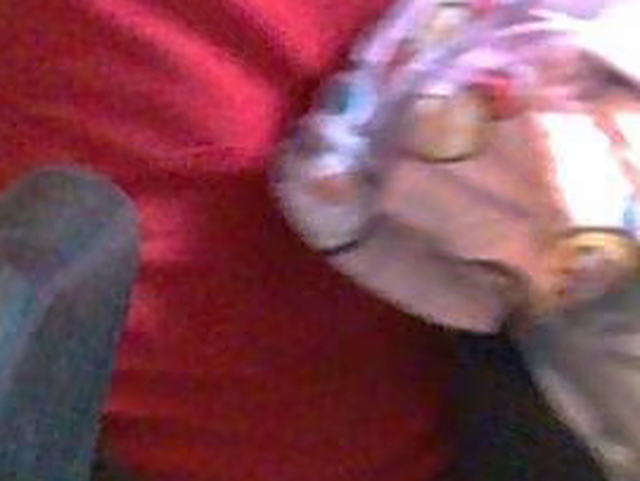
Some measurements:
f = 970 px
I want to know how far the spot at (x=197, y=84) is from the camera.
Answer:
24.4 in
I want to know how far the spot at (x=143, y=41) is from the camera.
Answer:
22.4 in
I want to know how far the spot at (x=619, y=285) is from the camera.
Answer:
23.7 in
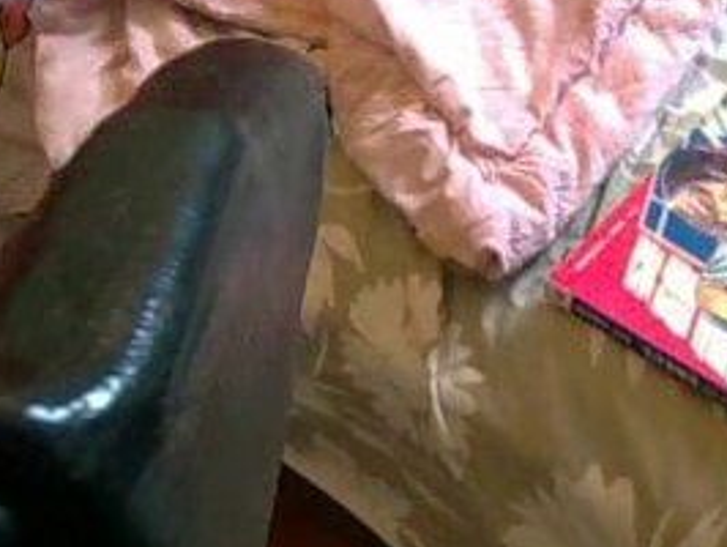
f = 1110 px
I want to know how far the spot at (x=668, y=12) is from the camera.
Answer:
23.3 in
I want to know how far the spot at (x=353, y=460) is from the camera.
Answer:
27.1 in
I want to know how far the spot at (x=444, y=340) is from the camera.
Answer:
21.1 in
